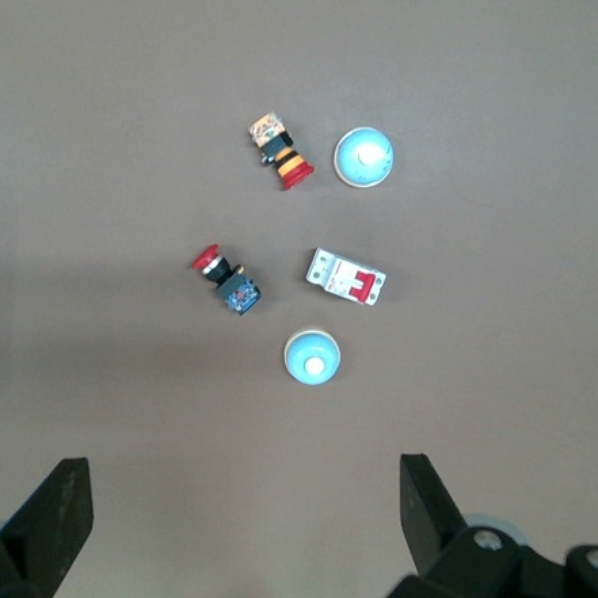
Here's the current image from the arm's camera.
> Would you need to slide right to line up with the light blue domed bell at (362, 153)?
(1) Yes
(2) No
1
> Tell me whether the hand should shift up or down, as the wrist camera sees it, to point at the light blue domed bell at (362, 153).
(1) up
(2) down
1
> Let me know the depth of the light blue domed bell at (362, 153).
(1) 38.9 in
(2) 21.2 in
(3) 71.5 in
2
